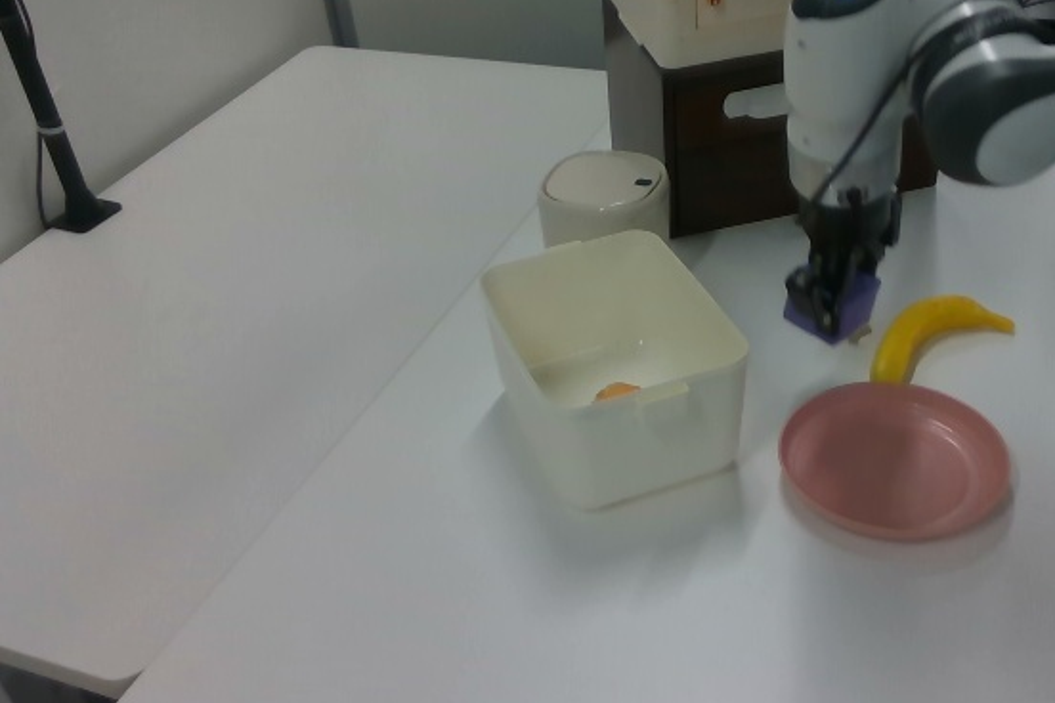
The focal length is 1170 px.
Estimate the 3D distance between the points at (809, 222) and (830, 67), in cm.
17.1
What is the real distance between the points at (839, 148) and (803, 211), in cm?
9.6
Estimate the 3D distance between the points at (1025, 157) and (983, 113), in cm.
4.4
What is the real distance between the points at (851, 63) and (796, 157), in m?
0.110
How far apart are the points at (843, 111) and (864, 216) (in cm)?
11.8
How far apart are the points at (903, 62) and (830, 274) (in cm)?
20.8
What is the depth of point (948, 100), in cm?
78.5
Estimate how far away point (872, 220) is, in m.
0.939
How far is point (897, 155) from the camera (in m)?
0.901
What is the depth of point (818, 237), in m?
0.960
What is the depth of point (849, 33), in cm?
79.5
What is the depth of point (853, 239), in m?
0.949
